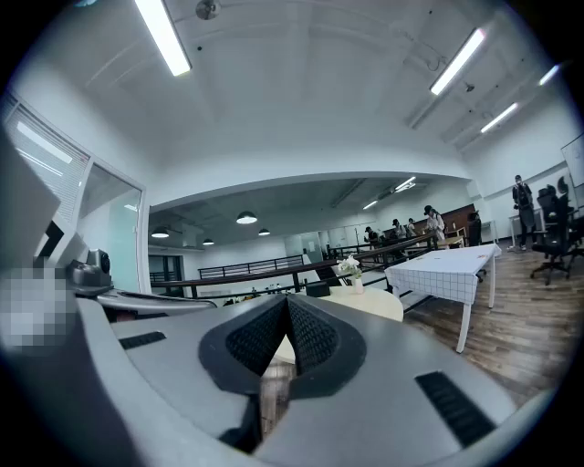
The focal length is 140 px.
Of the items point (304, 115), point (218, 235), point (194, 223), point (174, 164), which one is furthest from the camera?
point (218, 235)

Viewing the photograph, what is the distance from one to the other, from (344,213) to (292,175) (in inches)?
203.17

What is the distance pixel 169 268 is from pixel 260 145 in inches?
249.03

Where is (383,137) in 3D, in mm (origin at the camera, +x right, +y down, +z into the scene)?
(1684, -1642, 1928)

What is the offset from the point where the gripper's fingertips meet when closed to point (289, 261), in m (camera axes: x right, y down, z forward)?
(-0.010, 1.376, 5.758)

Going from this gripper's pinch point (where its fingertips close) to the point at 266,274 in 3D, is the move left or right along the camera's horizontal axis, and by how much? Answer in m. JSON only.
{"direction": "left", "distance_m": 0.254}

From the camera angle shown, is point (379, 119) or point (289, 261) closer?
point (379, 119)

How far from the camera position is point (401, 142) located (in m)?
1.963

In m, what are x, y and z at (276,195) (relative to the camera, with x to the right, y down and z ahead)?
(-0.493, -1.151, 4.738)

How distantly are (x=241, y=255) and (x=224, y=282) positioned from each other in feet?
14.767

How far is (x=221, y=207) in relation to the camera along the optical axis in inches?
183.41

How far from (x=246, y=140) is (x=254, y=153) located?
0.833 ft

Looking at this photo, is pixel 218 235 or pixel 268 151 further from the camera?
pixel 218 235

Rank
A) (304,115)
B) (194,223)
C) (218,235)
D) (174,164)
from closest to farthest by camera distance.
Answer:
1. (174,164)
2. (304,115)
3. (194,223)
4. (218,235)

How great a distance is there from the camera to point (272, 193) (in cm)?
458.8

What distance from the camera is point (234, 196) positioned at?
4.233m

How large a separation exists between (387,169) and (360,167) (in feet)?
1.649

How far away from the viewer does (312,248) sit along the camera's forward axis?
6040 millimetres

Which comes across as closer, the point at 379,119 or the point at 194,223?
the point at 379,119

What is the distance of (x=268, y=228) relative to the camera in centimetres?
586.2

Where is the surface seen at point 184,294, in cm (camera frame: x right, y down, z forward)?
(-485.7, 304.2, 509.0)

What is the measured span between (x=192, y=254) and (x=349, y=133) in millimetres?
7048

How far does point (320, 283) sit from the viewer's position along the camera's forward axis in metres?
1.225

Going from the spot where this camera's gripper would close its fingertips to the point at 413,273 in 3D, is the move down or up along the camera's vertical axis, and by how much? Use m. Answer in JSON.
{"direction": "down", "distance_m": 0.381}

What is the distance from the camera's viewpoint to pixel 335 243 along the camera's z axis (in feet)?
19.739

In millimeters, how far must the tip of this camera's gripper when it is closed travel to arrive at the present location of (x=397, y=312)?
818

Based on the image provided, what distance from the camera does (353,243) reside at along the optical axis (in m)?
6.001
